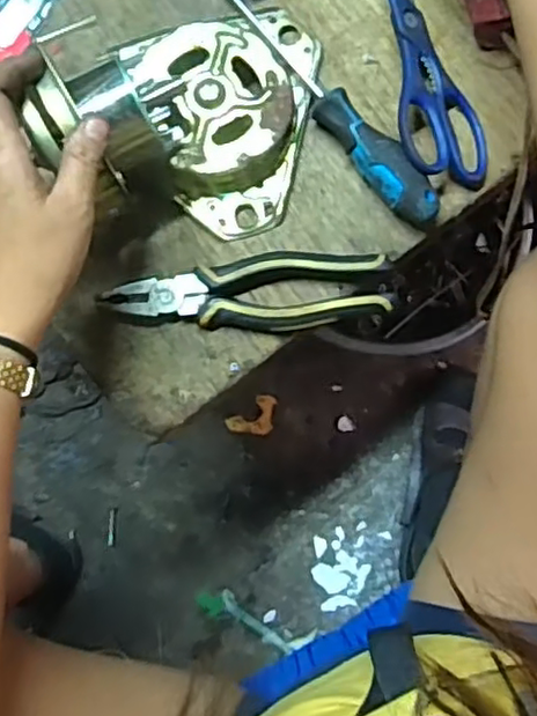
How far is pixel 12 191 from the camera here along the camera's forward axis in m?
0.38

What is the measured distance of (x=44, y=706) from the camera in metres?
0.43

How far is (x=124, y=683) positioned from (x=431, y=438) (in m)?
0.42

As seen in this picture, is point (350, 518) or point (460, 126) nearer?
point (460, 126)

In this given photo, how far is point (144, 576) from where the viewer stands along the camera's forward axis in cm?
83.1

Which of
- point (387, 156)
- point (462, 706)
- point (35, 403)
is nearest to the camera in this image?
point (462, 706)

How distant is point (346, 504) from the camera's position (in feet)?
2.69

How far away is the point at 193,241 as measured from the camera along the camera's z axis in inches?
20.40

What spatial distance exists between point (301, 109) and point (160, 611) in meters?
0.56

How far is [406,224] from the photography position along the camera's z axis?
1.688 ft

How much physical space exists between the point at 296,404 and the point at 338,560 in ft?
0.56

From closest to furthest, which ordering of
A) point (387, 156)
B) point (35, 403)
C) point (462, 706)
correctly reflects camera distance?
1. point (462, 706)
2. point (387, 156)
3. point (35, 403)

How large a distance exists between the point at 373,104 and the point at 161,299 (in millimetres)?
210

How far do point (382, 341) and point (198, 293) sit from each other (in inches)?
12.16

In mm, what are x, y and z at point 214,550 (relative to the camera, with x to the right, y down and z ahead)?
(-57, 205, 827)

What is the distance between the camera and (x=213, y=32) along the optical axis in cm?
49.6

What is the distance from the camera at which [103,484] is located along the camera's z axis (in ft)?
2.73

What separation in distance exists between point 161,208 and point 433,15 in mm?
249

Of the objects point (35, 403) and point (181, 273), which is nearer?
point (181, 273)

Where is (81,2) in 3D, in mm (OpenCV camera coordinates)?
(-138, -261, 530)

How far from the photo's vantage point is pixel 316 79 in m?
0.53

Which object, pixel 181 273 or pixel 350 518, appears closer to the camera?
pixel 181 273

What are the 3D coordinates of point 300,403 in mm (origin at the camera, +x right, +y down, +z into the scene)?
(35, 48, 822)
